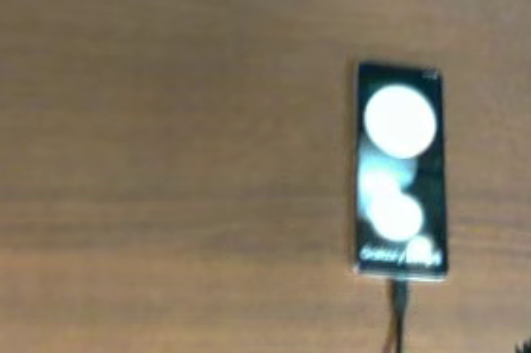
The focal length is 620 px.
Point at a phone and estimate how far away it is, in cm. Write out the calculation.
Location: (399, 91)
Endpoints: (394, 65), (402, 278)
Size in the image = sqrt((402 - 394)^2 + (278 - 65)^2) = 213 px
True size: about 16.6 cm
Depth = focal length * true size / size in the image = 620 * 16.6 / 213 = 48.3 cm
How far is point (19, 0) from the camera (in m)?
0.468
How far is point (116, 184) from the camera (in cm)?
43.6
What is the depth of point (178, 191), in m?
0.441
